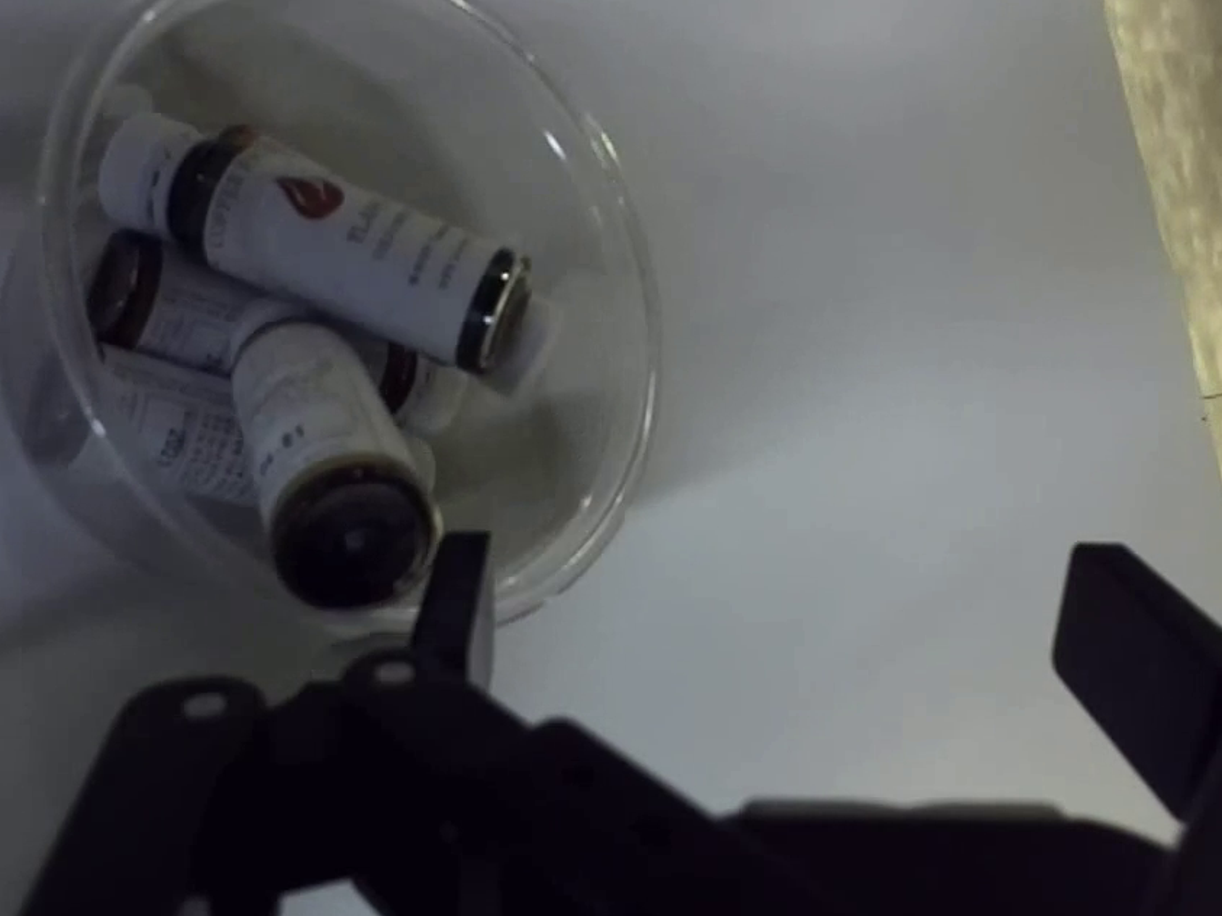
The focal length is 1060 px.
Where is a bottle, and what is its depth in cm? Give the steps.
Pixel: (226, 193)
Endpoints: (108, 146), (518, 322)
Apparent size = √((518 - 108)² + (322 - 146)²) = 446 px
Actual size ≈ 7.8 cm
Distance = focal length · actual size / apparent size = 1060 · 7.8 / 446 = 18.5 cm
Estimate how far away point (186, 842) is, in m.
0.088
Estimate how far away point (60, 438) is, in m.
0.200
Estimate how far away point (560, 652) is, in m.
0.284
